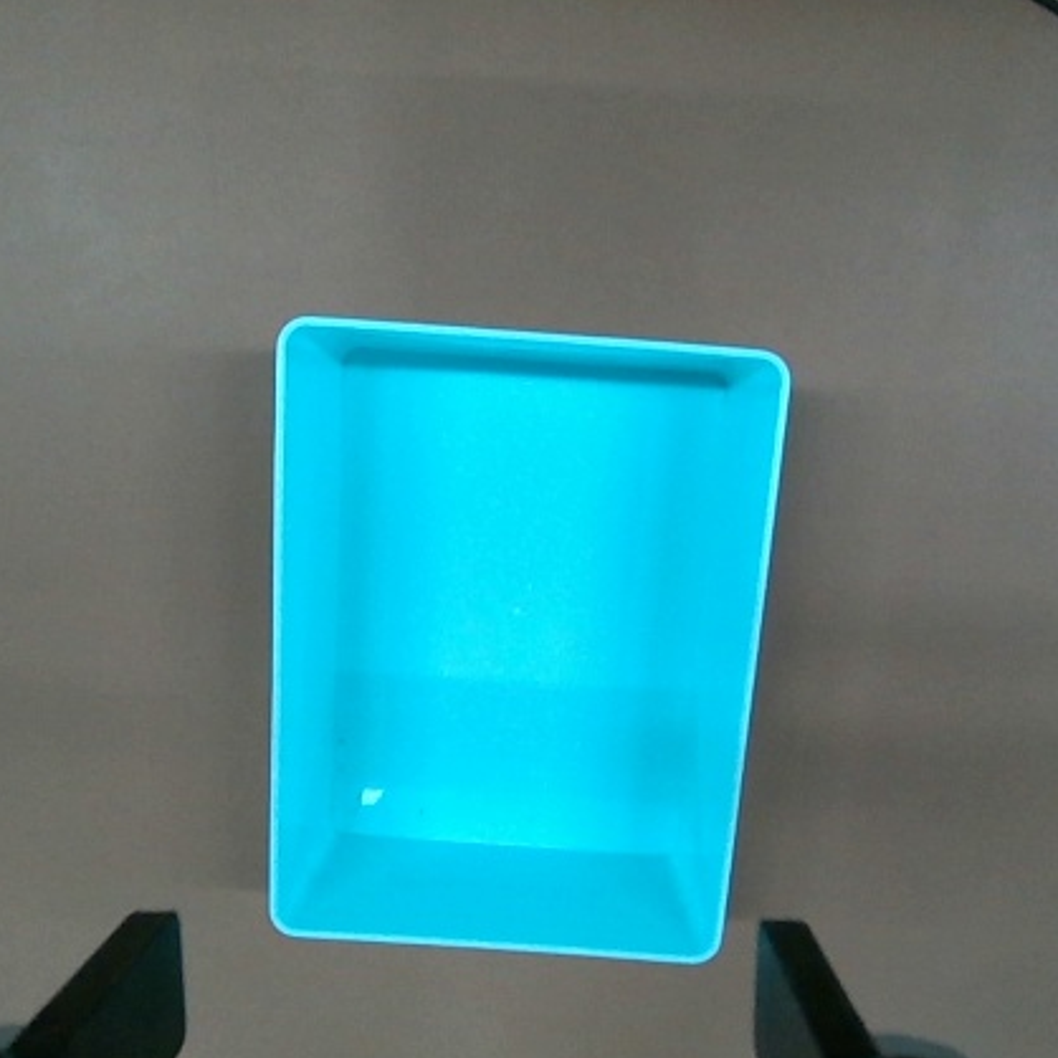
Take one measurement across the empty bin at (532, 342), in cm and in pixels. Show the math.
Actual span ~ 24.4 cm
Edge pixels: (274, 625), (758, 657)
Span in pixels = sqrt((758 - 274)**2 + (657 - 625)**2) = 485 px
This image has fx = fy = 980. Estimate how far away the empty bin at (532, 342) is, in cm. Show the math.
Depth = focal length * actual span / span in pixels = 980 * 24.4 / 485 = 49.3 cm
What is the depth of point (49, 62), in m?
0.525
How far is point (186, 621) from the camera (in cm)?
58.8
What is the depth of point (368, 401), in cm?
55.8
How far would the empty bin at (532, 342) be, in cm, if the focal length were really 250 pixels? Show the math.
Depth = focal length * actual span / span in pixels = 250 * 24.4 / 485 = 12.6 cm
